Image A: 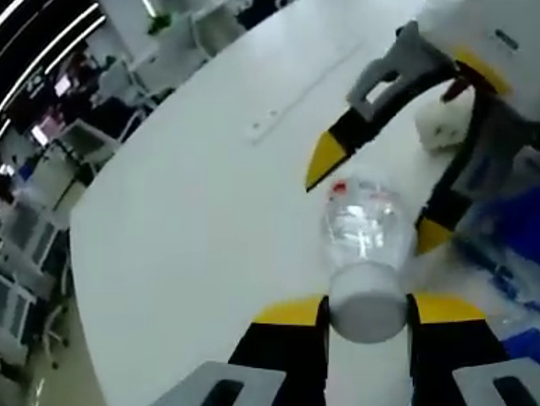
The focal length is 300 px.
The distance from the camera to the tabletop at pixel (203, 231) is 38.4 cm.
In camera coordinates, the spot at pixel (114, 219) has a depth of 56.9 cm.
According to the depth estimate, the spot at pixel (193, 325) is 30.2 cm from the camera.
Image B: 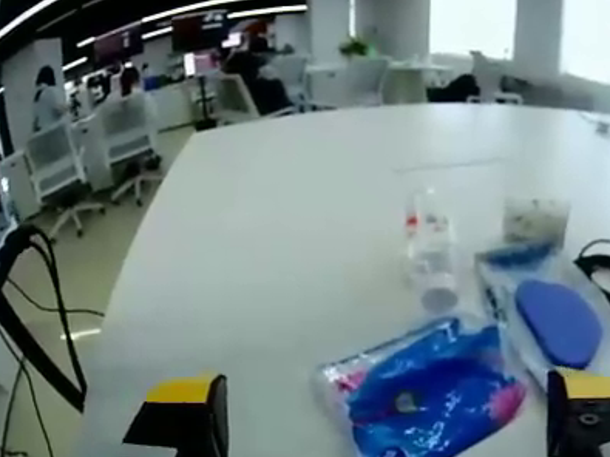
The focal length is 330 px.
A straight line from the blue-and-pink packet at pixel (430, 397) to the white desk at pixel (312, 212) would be 31.9 cm long.
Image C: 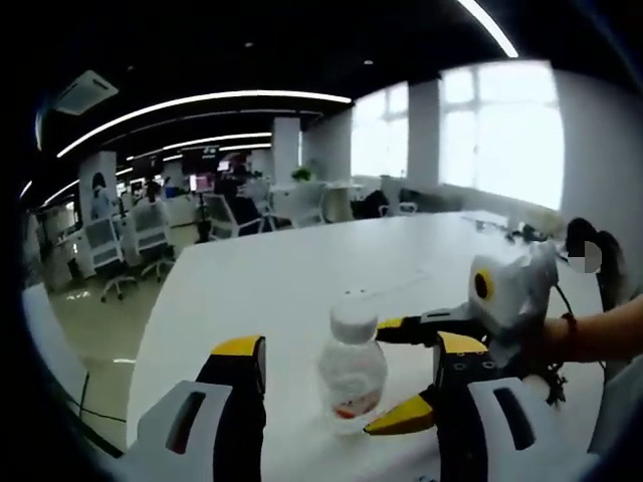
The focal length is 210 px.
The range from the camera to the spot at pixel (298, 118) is 477.6 cm.
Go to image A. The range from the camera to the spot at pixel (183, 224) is 41.6 cm.
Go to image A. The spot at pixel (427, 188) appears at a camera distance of 24.6 cm.
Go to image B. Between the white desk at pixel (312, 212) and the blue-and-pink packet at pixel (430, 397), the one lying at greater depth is the white desk.
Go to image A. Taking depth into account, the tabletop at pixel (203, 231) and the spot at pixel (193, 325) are 12.5 cm apart.
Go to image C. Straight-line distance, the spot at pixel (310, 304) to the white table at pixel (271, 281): 14.6 cm.
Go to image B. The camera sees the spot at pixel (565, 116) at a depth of 101.4 cm.
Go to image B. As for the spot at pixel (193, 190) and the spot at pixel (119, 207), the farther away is the spot at pixel (119, 207).
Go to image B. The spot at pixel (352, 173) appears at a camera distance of 57.7 cm.
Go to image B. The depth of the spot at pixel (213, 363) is 26.3 cm.
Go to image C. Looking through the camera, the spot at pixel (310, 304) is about 43.2 cm away.
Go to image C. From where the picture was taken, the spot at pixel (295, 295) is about 46.1 cm away.
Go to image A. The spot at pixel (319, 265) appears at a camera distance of 26.5 cm.
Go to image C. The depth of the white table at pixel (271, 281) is 51.7 cm.
